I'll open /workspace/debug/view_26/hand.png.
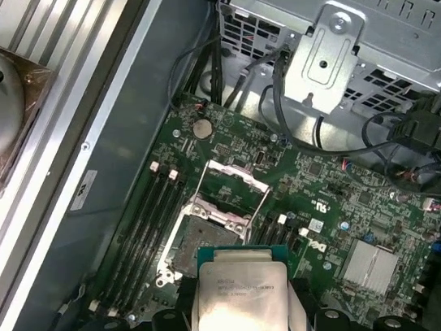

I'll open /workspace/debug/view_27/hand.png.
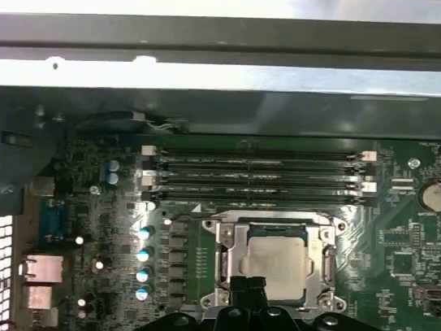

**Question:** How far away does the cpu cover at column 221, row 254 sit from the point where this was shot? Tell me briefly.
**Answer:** The depth is 8.8 inches.

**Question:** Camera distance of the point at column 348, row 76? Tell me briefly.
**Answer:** About 3.2 inches.

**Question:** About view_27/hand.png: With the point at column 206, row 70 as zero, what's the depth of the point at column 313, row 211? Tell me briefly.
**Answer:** Approximately 5.7 inches.

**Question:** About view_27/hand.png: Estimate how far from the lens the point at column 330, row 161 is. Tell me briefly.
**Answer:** It's about 8.9 inches away.

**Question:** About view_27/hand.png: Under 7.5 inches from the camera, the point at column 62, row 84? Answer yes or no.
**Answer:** Yes

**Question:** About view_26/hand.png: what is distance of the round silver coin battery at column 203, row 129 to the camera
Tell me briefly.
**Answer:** About 12.9 inches from the camera.

